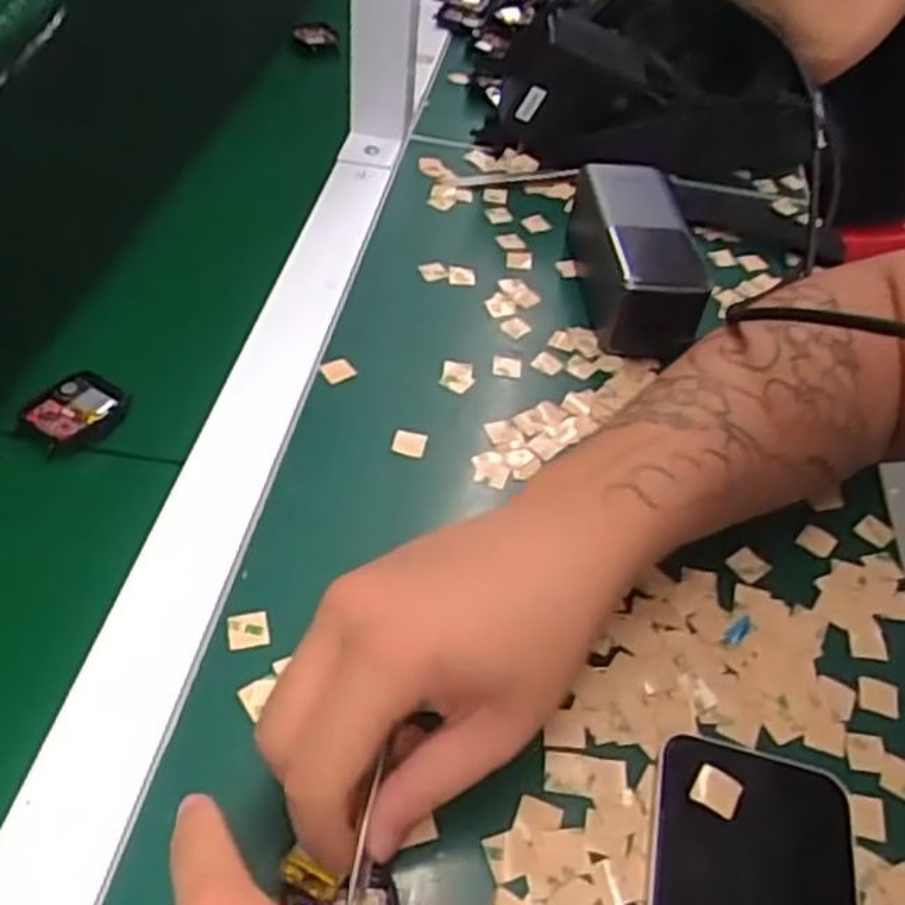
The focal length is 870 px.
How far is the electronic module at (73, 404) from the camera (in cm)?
42.5
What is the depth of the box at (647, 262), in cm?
51.9
